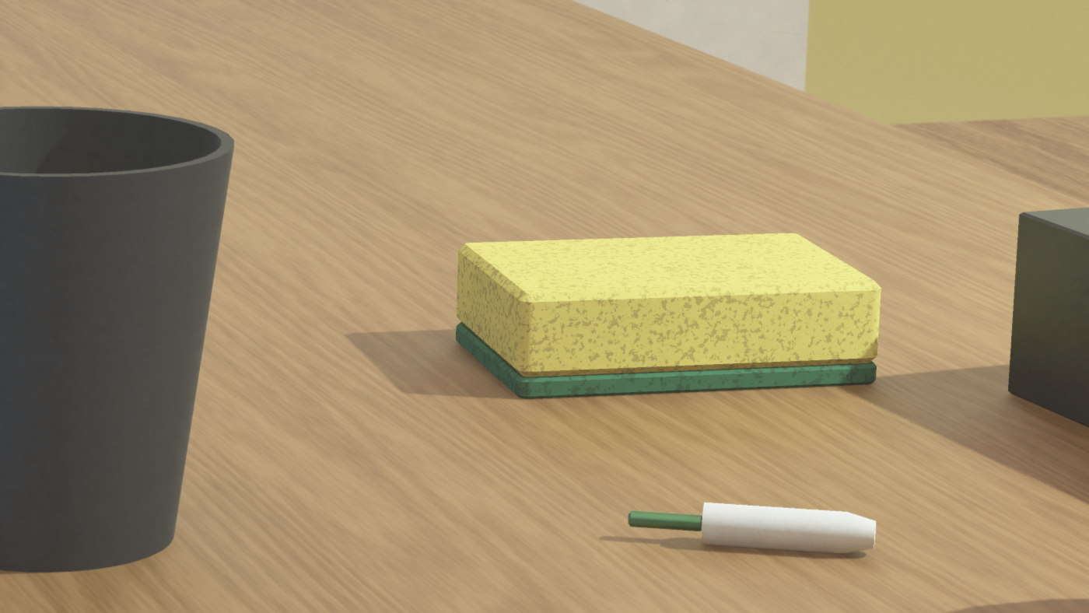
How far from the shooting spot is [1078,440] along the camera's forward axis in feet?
3.31

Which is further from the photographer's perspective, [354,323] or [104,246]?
[354,323]

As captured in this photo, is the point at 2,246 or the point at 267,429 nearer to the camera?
the point at 2,246

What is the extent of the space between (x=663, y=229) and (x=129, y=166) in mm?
375

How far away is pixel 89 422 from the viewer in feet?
2.80

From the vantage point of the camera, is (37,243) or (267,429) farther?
(267,429)

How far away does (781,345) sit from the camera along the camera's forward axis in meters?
1.05

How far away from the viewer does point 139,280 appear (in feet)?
2.78

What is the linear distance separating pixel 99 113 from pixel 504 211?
37.9 cm

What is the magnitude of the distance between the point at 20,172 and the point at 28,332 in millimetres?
78

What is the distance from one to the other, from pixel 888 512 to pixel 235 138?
0.51 metres

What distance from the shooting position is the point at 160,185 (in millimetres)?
843

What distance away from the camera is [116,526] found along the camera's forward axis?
34.15 inches

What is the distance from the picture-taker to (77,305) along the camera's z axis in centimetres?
84.3

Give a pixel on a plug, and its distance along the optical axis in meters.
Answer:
[768,527], 0.897 meters

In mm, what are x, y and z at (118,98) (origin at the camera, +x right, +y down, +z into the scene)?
(-165, -81, 1462)

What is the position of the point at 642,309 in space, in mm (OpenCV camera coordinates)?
(27, 1, 1035)

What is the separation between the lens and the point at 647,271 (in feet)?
3.47
